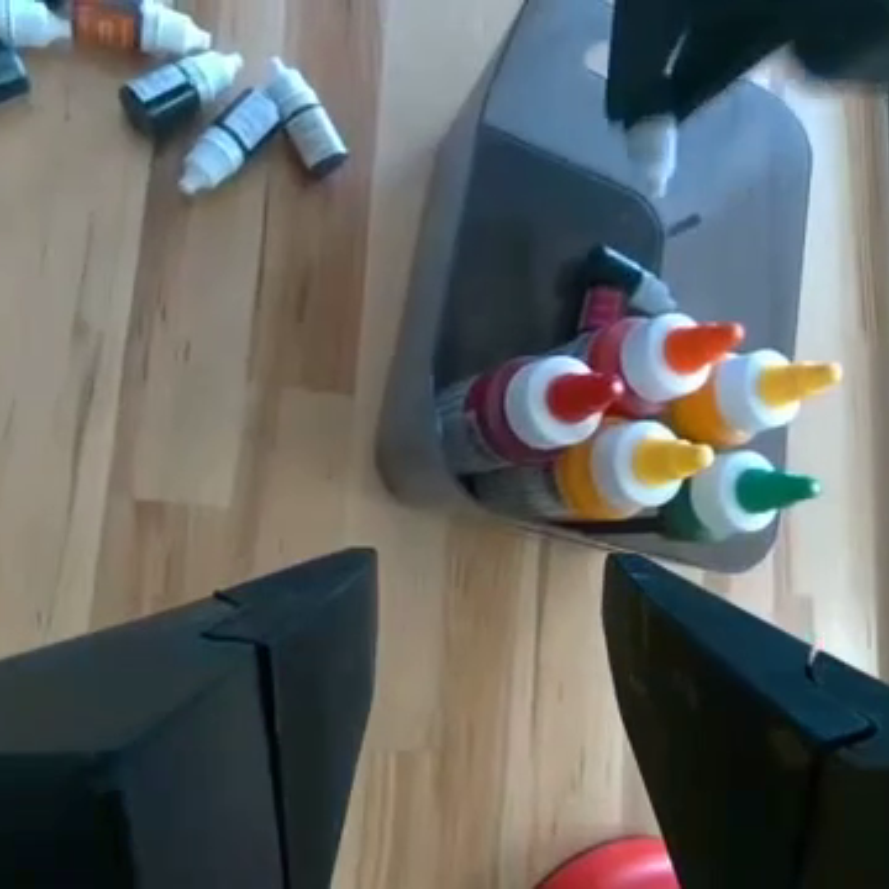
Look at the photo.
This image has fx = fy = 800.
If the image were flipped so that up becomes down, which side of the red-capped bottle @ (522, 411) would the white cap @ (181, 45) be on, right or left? left
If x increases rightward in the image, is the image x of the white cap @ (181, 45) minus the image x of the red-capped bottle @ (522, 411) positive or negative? negative
